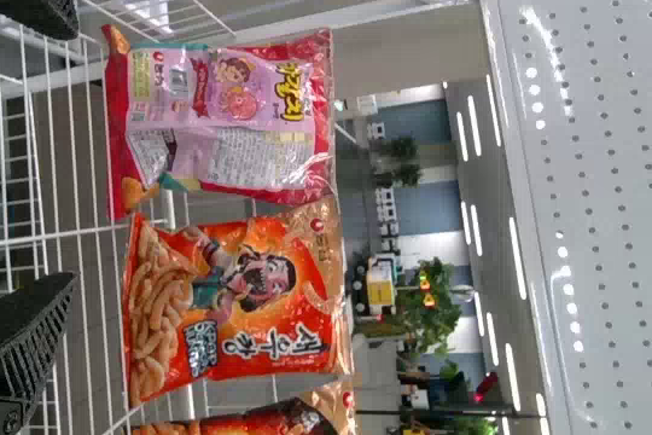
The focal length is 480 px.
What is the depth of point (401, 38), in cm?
147.0
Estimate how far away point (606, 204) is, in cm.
39.9
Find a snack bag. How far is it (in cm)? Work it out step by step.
Location: (237, 299)
Edges: (123, 311), (342, 291)
Size in pixels = sqrt((342 - 123)^2 + (311 - 291)^2) = 220 px
Physical size: about 19.8 cm
Distance = focal length * physical size / size in pixels = 480 * 19.8 / 220 = 43.2 cm
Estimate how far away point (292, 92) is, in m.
0.439
